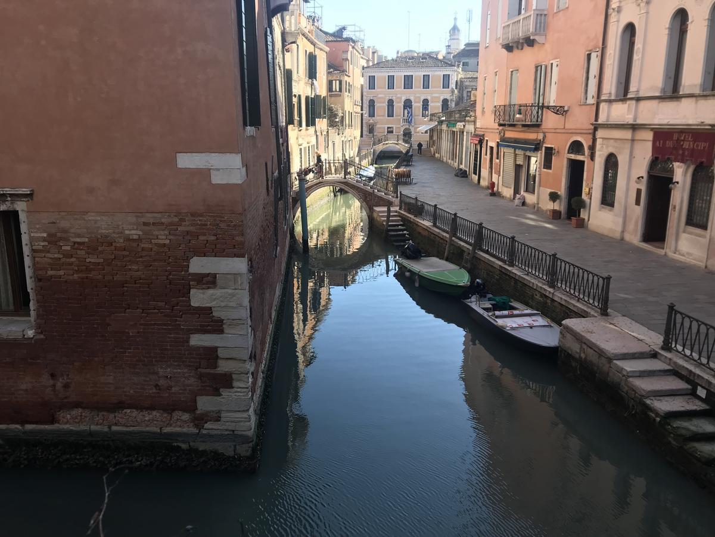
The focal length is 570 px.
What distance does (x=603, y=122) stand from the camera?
16.0 metres

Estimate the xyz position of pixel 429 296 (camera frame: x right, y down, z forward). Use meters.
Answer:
(2.05, 0.78, 16.11)

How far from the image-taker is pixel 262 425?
833 cm

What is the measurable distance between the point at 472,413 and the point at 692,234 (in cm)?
711

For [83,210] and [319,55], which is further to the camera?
[319,55]

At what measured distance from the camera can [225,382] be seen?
6.80 meters

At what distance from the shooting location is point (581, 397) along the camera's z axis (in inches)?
380

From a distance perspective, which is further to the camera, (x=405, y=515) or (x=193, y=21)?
(x=405, y=515)

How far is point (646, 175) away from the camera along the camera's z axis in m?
14.2

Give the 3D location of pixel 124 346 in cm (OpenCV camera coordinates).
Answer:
(-276, 92, 673)

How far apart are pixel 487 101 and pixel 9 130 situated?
993 inches

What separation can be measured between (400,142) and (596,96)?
40.5 m

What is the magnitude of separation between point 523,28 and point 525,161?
4.93 metres

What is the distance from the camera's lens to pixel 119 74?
599cm

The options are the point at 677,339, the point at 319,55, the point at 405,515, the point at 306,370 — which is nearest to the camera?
the point at 405,515

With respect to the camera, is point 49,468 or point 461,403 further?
point 461,403

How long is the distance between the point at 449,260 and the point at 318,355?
7.18m

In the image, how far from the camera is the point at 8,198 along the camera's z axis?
6266 mm

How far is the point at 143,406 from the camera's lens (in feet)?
22.7

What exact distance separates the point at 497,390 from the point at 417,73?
54.9m

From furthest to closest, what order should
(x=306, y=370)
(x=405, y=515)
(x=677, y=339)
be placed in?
(x=306, y=370) > (x=677, y=339) > (x=405, y=515)

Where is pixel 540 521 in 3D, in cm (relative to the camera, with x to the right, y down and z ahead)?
(216, 297, 671)

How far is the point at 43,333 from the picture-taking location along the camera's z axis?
6.69m
